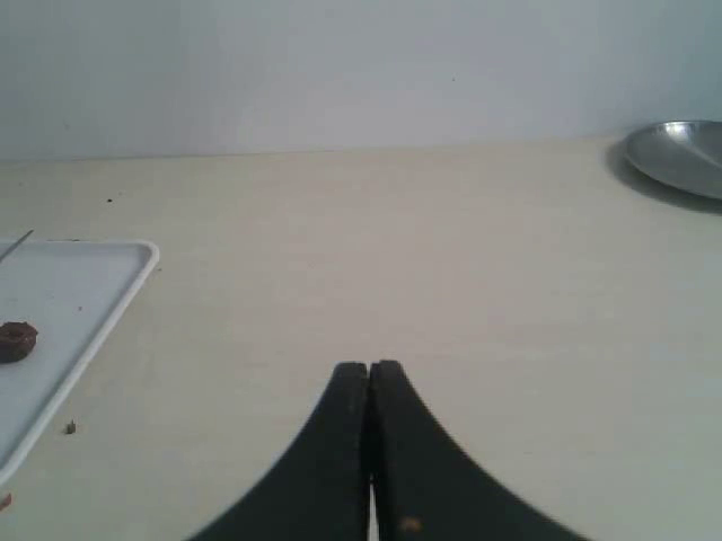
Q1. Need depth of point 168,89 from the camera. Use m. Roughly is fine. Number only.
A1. 0.64

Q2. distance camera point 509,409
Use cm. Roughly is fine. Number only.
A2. 33

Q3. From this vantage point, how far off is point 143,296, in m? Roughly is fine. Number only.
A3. 0.45

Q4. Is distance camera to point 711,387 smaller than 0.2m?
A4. No.

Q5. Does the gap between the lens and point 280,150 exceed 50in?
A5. No.

